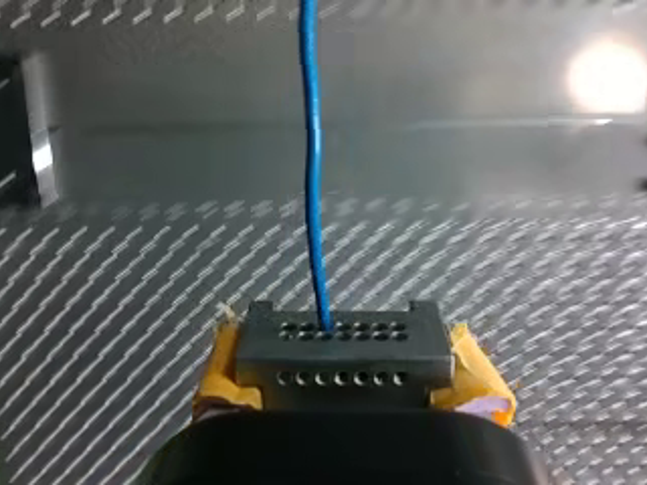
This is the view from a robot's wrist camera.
What is the Euclidean distance between the spot at pixel 176,233 and the spot at pixel 589,205? (in centimeters) 28.9
How much distance separates the camera from the spot at pixel 13,409? (in centimeters) 48.7
Give me the direct distance from the spot at pixel 102,207 to the spot at pixel 136,164. (in centimeters) 4.1
Find out if the spot at pixel 352,308 is farther than 80 centimetres from the camera No
What's the range from the camera to the spot at pixel 136,164? (in centimeters) 42.5
Check whether the distance from the camera to the spot at pixel 431,102 exceeds 22 centimetres. Yes
